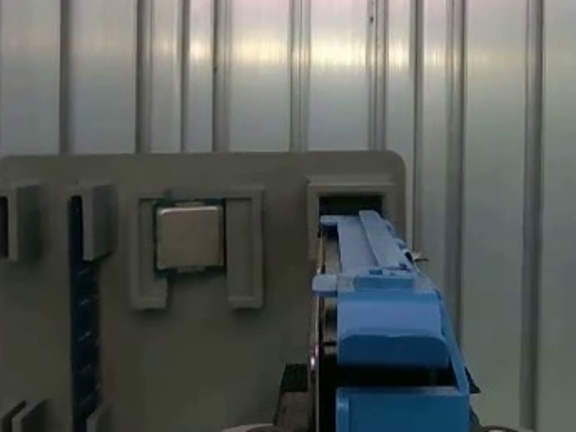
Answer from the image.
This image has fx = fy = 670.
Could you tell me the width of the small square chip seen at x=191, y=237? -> approximately 1.3 inches
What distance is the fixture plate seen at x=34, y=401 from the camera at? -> approximately 13.1 inches
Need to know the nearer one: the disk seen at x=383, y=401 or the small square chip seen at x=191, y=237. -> the disk
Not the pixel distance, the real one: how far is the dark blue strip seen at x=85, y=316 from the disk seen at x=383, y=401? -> approximately 9.9 inches
